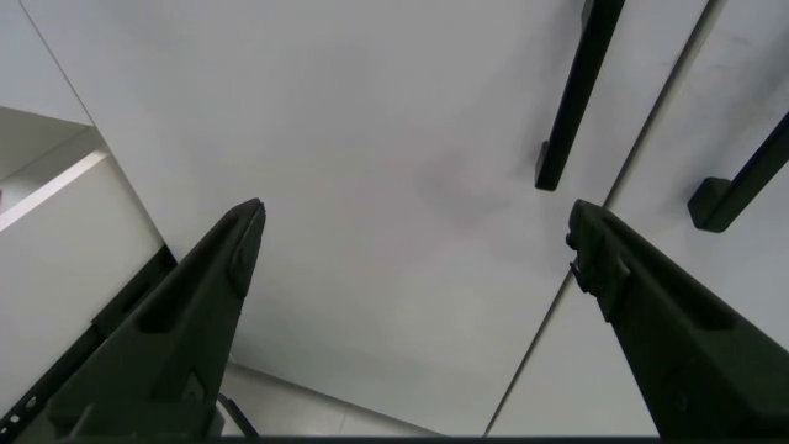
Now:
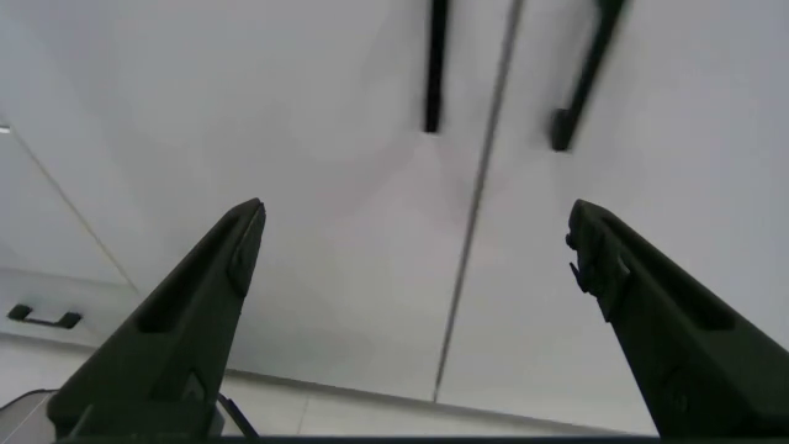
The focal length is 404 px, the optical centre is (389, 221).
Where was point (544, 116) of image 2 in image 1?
[689, 184]
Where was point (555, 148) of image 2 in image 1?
[697, 224]
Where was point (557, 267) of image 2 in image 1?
hidden
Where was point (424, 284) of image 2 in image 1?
[497, 334]
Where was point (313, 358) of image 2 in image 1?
[360, 381]
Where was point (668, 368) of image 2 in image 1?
on the gripper
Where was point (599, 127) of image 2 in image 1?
[760, 204]
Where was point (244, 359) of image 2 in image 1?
[289, 369]
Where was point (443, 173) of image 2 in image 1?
[546, 228]
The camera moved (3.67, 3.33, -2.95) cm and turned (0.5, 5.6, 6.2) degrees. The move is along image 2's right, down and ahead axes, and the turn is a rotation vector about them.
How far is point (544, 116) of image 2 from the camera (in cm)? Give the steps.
Match in image 1: (689, 184)
Lens distortion: small
Without the rotation = (689, 184) rotated by (-0.5, -5.6, -6.2) degrees = (626, 162)
Parallax in x = 626 − 544 = 82 px
Pixels from centre = 626 − 389 = 237 px
Depth = (focal length × move right − pixels from centre × move ahead) / parallax = (404 × 3.67 − 237 × (-2.95)) / 82 = (1482.68 − (-699.15)) / 82 = 2181.83 / 82 = 26.6 cm
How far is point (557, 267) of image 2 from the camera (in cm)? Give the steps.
Match in image 1: hidden, so can't triangulate
Depth ≈ 34.5 cm
